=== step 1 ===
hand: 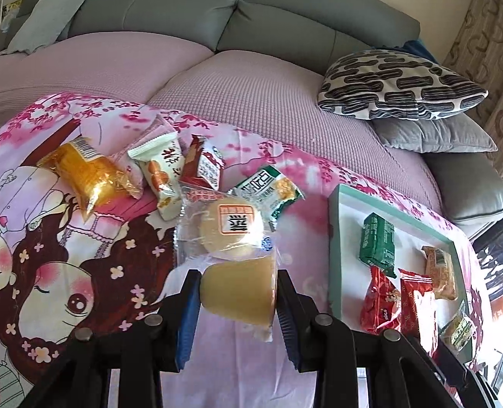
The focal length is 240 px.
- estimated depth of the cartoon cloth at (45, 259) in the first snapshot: 6.0 in
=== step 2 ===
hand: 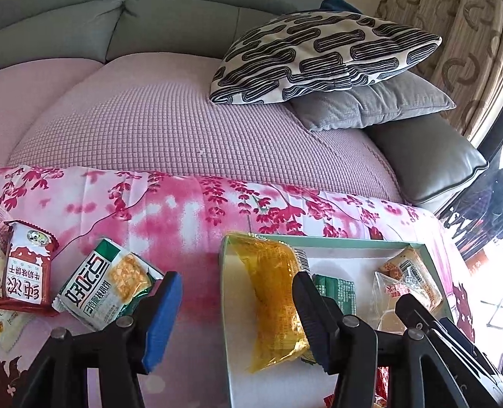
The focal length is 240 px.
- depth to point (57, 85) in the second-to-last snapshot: 13.9 in
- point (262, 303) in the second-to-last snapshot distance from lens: 3.8 in
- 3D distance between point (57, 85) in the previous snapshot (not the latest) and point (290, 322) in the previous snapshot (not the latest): 24.8 in
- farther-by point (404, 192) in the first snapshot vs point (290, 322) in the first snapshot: 12.9 in
